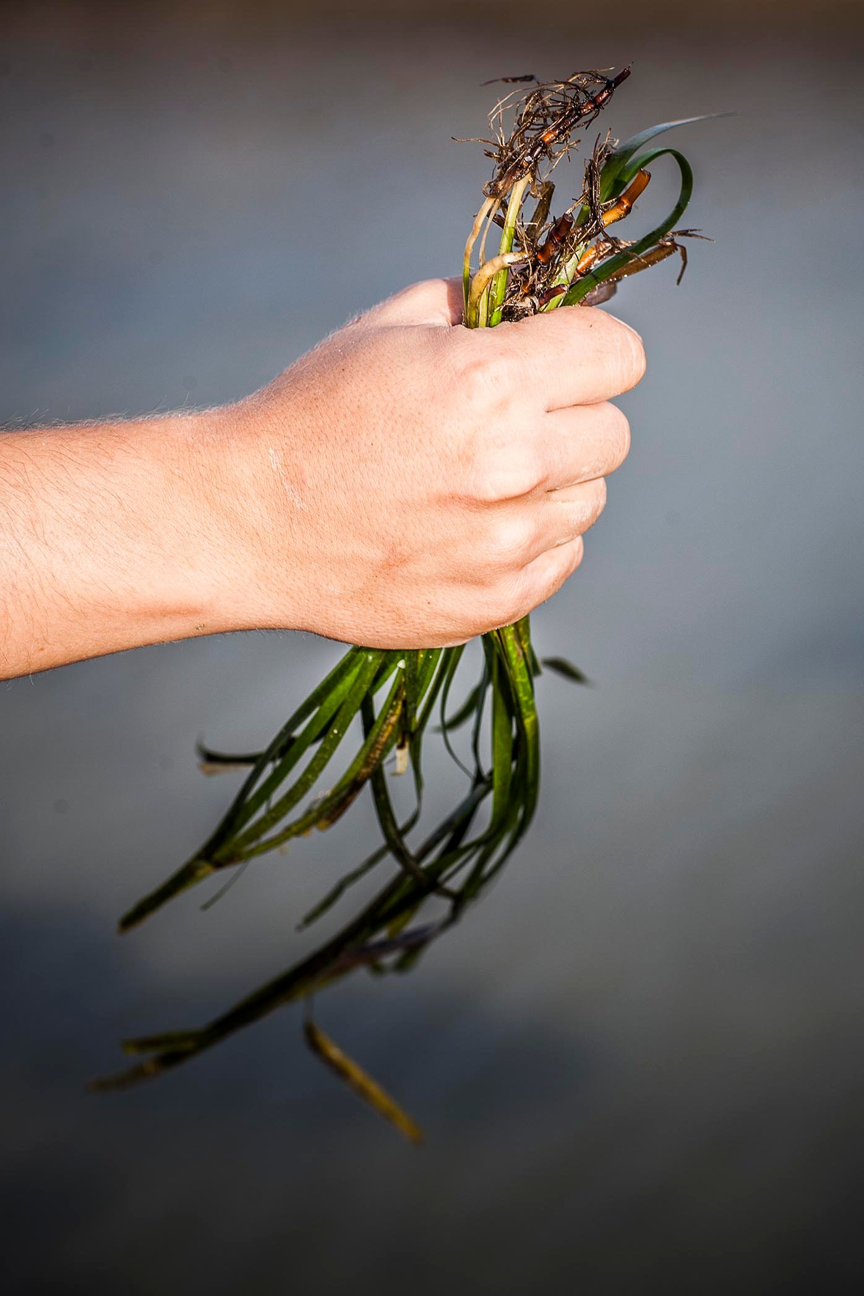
Looking at the bundle of aquatic plant at column 423, row 682 and the spot at pixel column 835, row 974, the camera sits closer to the bundle of aquatic plant at column 423, row 682.
The camera's distance to the spot at pixel column 51, row 998 is greater than its distance to the spot at pixel column 521, row 788 by 8.7 cm.
The distance from the camera to the spot at pixel column 140, row 601 is 38.8 cm.
